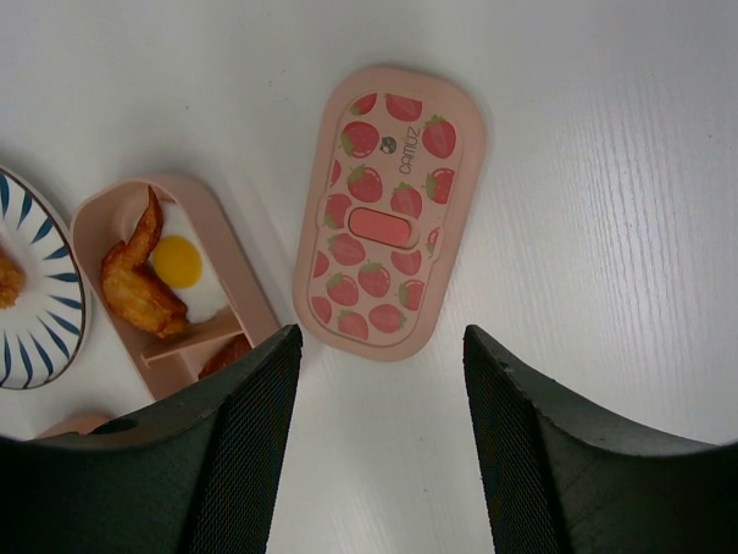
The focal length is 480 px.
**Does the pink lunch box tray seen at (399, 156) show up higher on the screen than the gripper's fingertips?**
Yep

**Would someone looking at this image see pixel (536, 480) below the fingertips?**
Yep

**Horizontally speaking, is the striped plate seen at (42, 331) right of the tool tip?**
Nope

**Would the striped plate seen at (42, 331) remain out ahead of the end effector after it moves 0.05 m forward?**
Yep

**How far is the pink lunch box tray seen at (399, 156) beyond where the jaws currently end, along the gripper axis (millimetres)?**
157

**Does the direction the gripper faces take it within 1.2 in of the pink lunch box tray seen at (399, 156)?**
Nope

